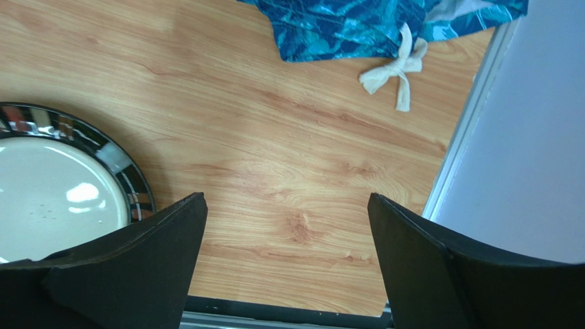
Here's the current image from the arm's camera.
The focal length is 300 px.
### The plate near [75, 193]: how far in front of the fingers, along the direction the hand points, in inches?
Approximately 3.2in

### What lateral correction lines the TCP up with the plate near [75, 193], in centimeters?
21.5cm left

